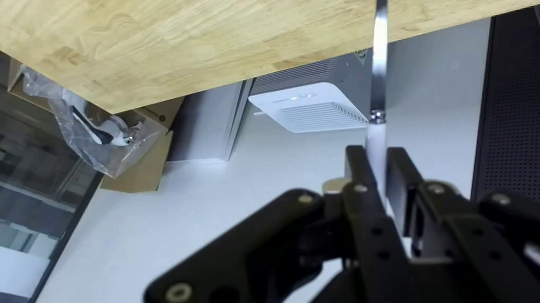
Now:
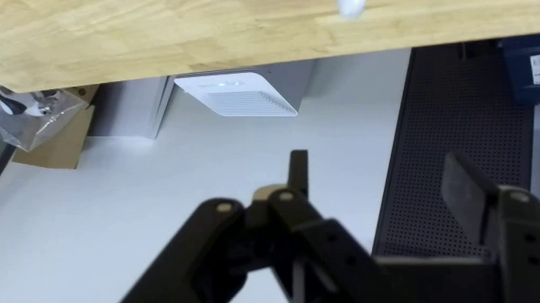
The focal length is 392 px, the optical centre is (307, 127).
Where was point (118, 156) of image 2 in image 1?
[194, 178]
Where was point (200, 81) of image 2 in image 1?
[273, 97]
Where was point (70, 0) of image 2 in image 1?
[169, 6]
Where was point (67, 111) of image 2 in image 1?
[148, 138]
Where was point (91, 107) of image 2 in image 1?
[170, 133]
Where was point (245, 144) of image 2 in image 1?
[317, 159]
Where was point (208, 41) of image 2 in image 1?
[294, 34]
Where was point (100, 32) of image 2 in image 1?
[193, 38]
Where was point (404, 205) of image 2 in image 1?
hidden
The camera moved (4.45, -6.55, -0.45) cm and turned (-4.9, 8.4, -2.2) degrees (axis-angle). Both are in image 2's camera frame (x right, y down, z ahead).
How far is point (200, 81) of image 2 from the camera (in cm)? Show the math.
Match in image 1: (273, 97)
Lens distortion: small
With the camera's turn undone = (273, 97) rotated by (4.9, -8.4, 2.2) degrees = (215, 59)
Shift in y = 59 - 81 = -22 px
Pixels from centre = 59 - 127 = -68 px
Depth = (focal length * move down - pixels from centre * move ahead) / shift = (392 * (-6.55) - (-68) * (-0.45)) / (-22) = (-2567.6 - 30.6) / (-22) = -2598.2 / (-22) = 118.1 cm
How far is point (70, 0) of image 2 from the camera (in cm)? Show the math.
Match in image 1: (169, 6)
Lens distortion: small
With the camera's turn undone = (169, 6) rotated by (4.9, -8.4, 2.2) degrees = (100, -48)
Shift in y = -48 - 0 = -48 px
Pixels from centre = -48 - 127 = -175 px
Depth = (focal length * move down - pixels from centre * move ahead) / shift = (392 * (-6.55) - (-175) * (-0.45)) / (-48) = (-2567.6 - 78.75) / (-48) = -2646.35 / (-48) = 55.1 cm
